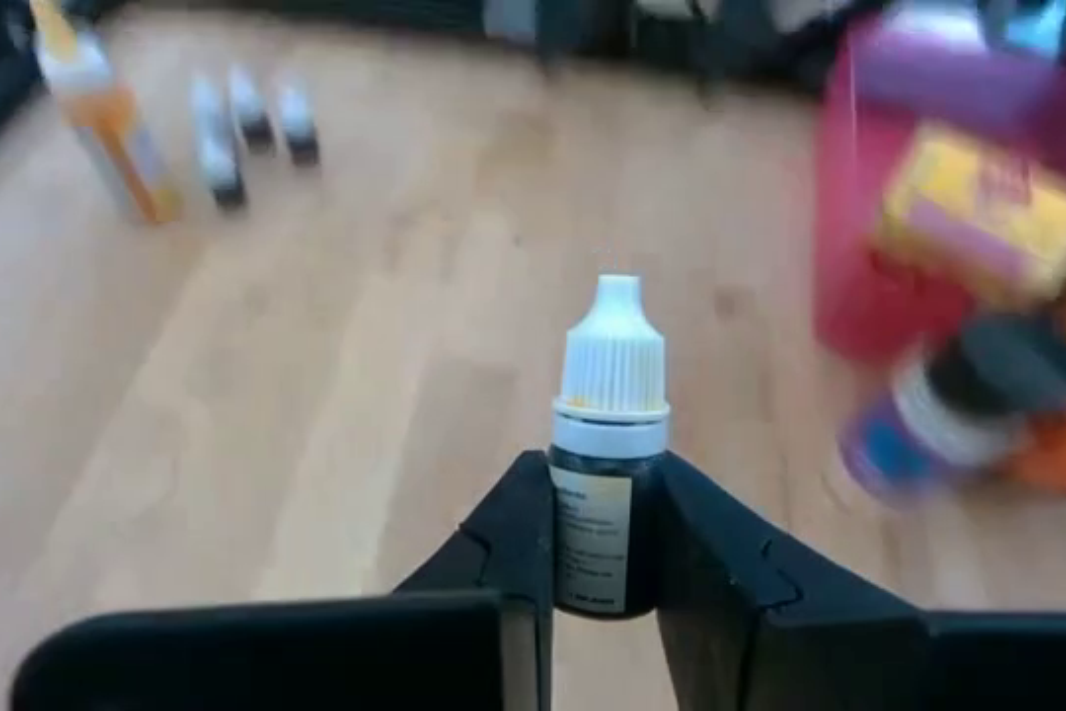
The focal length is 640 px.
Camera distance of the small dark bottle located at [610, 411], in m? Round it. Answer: Roughly 0.09 m from the viewpoint.
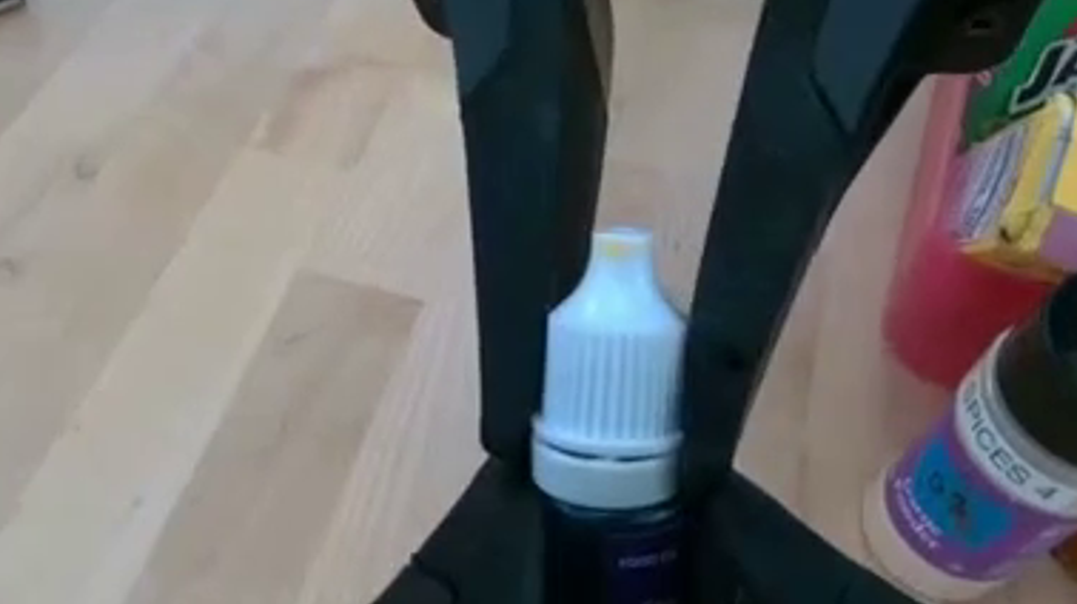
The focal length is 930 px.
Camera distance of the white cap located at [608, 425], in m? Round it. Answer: Roughly 0.09 m from the viewpoint.
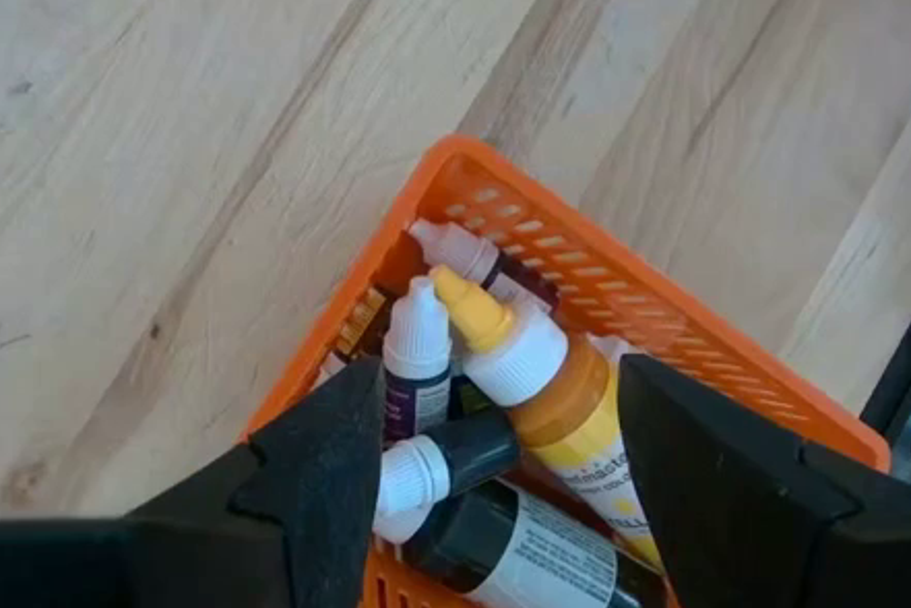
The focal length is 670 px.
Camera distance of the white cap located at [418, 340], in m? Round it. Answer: Roughly 0.17 m from the viewpoint.
